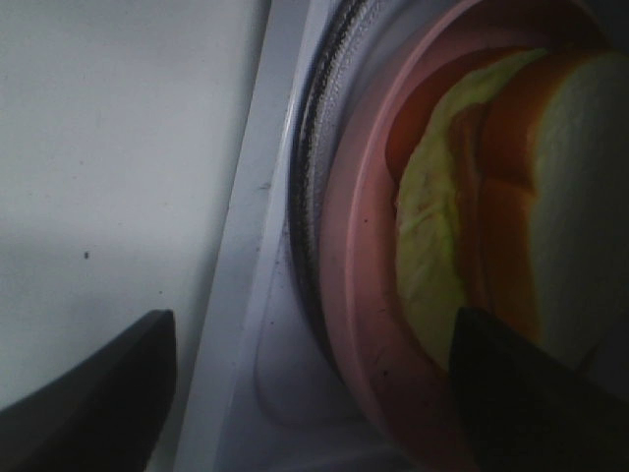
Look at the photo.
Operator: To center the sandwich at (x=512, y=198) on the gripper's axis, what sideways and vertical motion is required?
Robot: Right: 0.078 metres, then up: 0.011 metres.
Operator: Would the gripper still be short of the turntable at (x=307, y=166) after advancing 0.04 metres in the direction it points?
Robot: Yes.
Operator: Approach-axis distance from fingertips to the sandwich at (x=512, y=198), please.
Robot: 0.077 metres.
